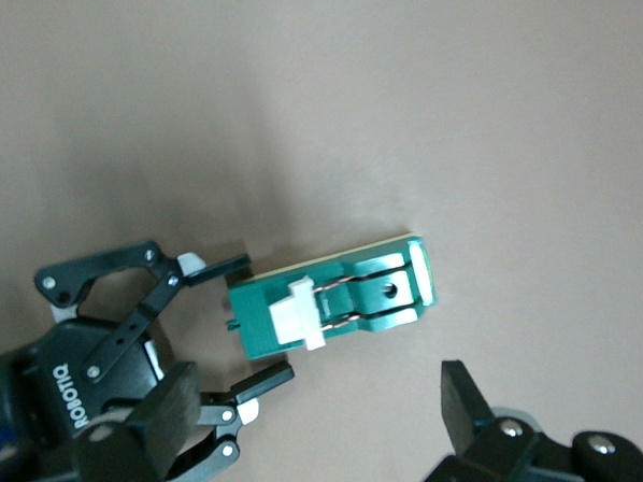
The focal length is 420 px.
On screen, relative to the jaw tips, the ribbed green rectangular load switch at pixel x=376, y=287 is higher.
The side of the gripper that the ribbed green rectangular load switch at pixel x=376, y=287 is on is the right.
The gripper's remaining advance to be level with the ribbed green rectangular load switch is 7cm.
